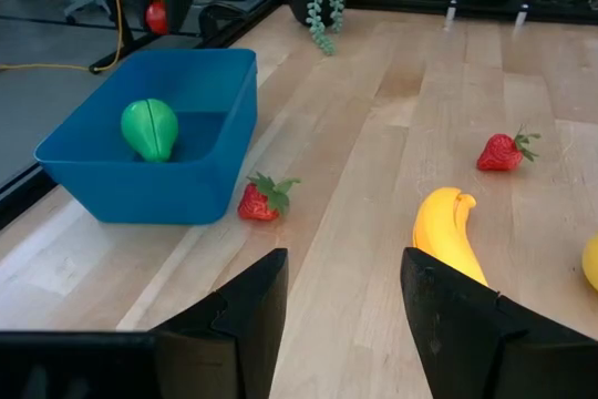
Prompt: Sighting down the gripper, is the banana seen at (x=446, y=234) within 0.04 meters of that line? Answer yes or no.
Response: No

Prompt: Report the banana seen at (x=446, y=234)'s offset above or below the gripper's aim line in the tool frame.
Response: 39 millimeters down

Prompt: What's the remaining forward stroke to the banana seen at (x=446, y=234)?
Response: Approximately 106 millimeters

